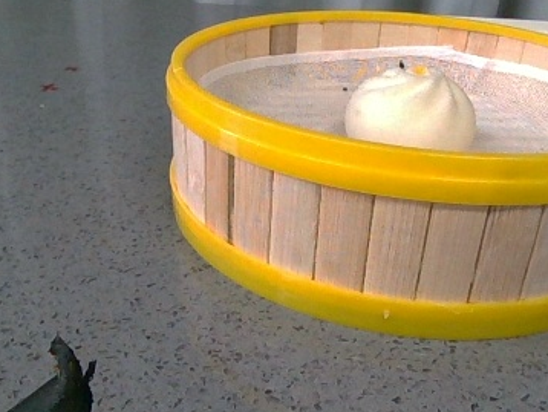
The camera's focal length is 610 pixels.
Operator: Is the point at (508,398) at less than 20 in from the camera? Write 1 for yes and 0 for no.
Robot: 1
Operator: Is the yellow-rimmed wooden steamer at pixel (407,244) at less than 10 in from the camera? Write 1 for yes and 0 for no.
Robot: 1
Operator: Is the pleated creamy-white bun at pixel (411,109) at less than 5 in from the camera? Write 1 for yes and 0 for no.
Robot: 0
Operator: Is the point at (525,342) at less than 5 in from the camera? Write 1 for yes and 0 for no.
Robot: 0
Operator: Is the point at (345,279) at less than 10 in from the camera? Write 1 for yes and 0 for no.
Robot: 1
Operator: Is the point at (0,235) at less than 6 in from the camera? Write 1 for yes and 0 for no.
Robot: 0
